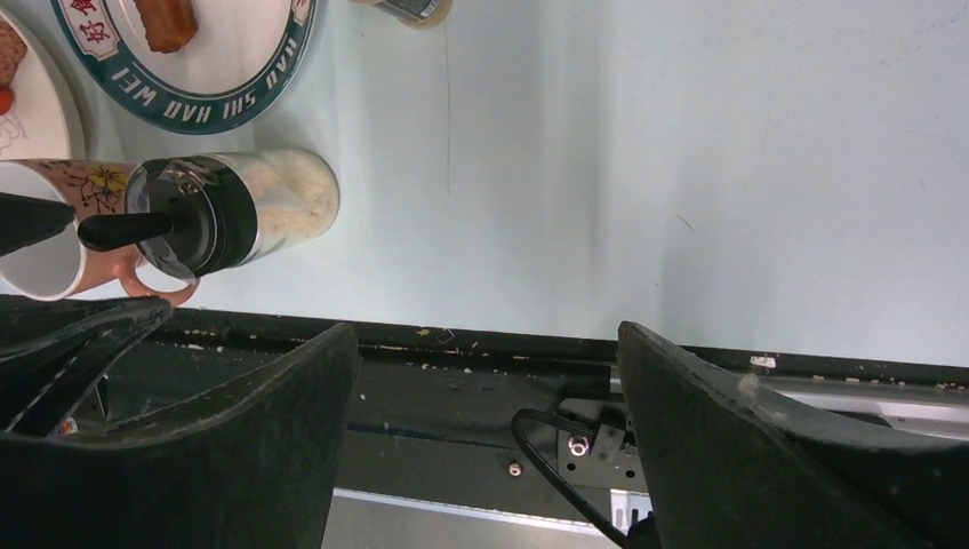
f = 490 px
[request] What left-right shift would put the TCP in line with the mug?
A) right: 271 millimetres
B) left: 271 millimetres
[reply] B
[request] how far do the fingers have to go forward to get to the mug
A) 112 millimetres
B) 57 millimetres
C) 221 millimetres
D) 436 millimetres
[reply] A
